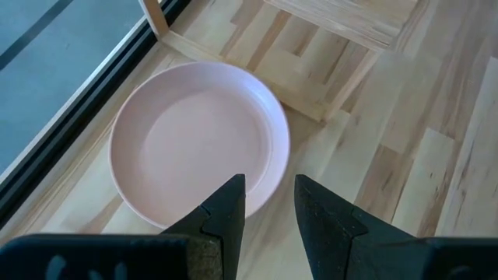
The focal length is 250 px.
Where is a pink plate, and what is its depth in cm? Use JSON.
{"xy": [201, 128], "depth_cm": 30.5}
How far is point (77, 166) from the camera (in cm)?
29.0
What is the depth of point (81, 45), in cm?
137.9
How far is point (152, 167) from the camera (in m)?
0.290
